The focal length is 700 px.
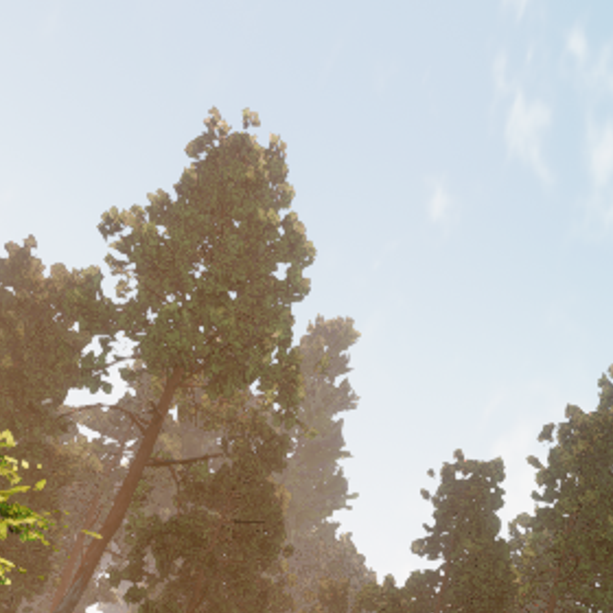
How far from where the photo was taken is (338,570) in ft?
237

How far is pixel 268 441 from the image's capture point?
51301 mm

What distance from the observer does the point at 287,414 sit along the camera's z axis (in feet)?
167

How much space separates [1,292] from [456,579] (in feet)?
140

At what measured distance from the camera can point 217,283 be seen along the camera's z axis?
4711cm

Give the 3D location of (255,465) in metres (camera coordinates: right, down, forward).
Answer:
(-3.73, 11.38, 48.05)

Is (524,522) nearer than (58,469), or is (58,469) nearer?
(58,469)

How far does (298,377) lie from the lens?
166 ft

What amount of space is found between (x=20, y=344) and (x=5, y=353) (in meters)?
1.51

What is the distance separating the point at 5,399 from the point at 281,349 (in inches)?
816

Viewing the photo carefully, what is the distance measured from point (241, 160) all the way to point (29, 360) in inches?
899

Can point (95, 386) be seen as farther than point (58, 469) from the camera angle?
No

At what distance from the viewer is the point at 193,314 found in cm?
4894

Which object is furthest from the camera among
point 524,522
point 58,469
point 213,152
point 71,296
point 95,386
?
point 524,522

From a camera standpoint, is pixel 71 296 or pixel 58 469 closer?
pixel 71 296

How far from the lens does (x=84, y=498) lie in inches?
2598

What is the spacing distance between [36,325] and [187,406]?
44.5ft

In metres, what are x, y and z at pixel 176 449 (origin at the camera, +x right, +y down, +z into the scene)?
(-12.67, 14.03, 65.23)

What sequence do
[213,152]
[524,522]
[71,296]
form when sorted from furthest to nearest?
[524,522]
[213,152]
[71,296]

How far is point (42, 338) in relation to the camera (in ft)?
171

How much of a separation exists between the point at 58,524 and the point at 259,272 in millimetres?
24482

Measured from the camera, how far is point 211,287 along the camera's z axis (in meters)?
48.1

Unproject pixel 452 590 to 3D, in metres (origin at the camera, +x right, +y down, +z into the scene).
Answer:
(11.89, 23.52, 55.65)
